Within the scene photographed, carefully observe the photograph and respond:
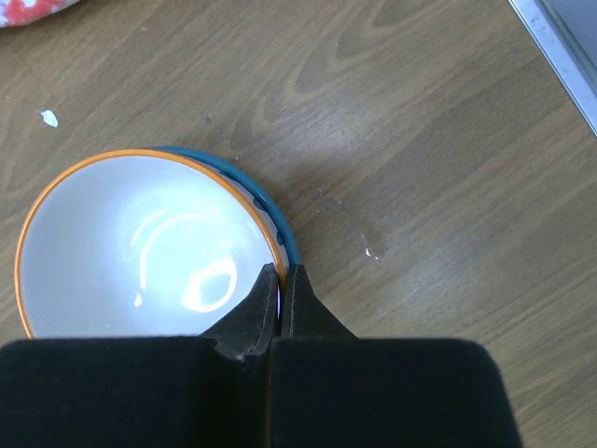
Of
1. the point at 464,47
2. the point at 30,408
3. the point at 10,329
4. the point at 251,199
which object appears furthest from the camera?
the point at 10,329

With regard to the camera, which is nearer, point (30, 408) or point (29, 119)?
point (30, 408)

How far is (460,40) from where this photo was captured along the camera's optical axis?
181 mm

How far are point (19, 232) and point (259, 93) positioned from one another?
15.9 cm

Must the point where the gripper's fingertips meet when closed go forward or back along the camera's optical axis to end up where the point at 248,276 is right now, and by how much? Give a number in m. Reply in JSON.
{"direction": "forward", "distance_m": 0.034}

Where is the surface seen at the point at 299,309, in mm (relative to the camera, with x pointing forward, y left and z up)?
(96, 0, -22)

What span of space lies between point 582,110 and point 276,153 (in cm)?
15.7

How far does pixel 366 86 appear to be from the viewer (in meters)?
0.186

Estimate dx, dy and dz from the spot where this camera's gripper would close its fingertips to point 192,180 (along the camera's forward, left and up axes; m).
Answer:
(0.012, 0.042, 0.040)

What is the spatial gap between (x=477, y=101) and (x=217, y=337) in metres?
0.174

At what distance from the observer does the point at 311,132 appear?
191 millimetres

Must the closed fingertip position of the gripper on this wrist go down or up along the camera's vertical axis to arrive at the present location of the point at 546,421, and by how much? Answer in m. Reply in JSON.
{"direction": "down", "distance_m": 0.092}

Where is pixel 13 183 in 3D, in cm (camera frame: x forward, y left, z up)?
(20.4, 16.2, 2.4)

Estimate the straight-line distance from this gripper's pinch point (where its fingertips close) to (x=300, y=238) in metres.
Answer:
0.052

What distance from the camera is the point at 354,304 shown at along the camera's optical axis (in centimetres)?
20.3

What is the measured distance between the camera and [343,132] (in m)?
0.190

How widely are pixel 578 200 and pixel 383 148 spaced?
0.105m

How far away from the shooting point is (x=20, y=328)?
216 mm

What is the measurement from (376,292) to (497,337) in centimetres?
7.2

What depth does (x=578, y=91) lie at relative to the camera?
184mm

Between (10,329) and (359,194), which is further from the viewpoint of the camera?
(10,329)

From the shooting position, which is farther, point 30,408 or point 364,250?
point 364,250

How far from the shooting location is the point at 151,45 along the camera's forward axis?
0.189 meters

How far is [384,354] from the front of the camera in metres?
0.033

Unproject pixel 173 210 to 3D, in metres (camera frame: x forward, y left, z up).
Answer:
(0.176, 0.062, 0.007)

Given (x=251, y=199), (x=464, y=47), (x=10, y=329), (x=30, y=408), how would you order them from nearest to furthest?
(x=30, y=408), (x=251, y=199), (x=464, y=47), (x=10, y=329)

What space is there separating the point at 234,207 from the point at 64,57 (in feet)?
0.415
